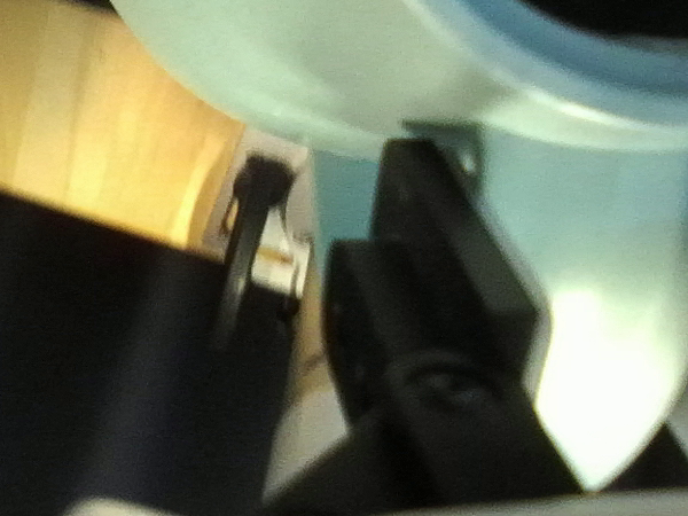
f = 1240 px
In this picture, how far from the camera is pixel (647, 250)?
Options: 12.2 in | 8.4 in | 17.9 in | 5.7 in

5.7 in

Which is further into the scene, pixel (422, 273) or pixel (41, 439)?
Options: pixel (41, 439) | pixel (422, 273)

pixel (41, 439)

nearer the camera? pixel (597, 103) or pixel (301, 96)
Options: pixel (597, 103) | pixel (301, 96)

pixel (597, 103)

Measure how far pixel (502, 454) and pixel (301, 96) are from each other.
Options: 1.2 in | 2.2 in | 0.7 in | 3.9 in

2.2 in

Check whether pixel (502, 454) lies at a greater depth than pixel (86, 83).
Options: No | Yes

No

